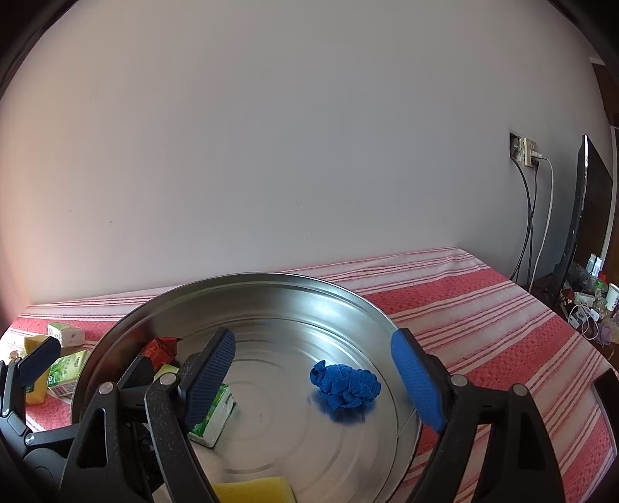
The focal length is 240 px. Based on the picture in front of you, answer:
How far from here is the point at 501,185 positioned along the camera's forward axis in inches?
17.35

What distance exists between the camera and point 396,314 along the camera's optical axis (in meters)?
0.28

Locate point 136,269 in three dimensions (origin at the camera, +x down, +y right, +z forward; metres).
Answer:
(0.012, -0.327, 0.355)

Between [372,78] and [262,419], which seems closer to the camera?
[262,419]

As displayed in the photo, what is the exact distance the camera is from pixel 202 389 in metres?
0.07

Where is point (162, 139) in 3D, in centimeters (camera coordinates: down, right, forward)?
(-19.2, -23.2, 27.8)

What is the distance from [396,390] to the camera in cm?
16.9

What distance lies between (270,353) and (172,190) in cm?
28.7

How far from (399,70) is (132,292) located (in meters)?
0.64

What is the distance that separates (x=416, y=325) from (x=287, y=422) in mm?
183

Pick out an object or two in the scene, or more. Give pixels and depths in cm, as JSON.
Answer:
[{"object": "metal pan", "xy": [247, 294], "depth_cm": 25.7}]

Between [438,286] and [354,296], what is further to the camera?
[438,286]

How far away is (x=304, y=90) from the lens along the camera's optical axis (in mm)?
293

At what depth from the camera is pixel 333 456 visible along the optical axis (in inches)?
5.14

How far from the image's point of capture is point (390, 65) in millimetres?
290

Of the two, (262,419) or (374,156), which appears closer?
(262,419)

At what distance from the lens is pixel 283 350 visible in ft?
0.77

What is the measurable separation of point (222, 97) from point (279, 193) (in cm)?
18.2
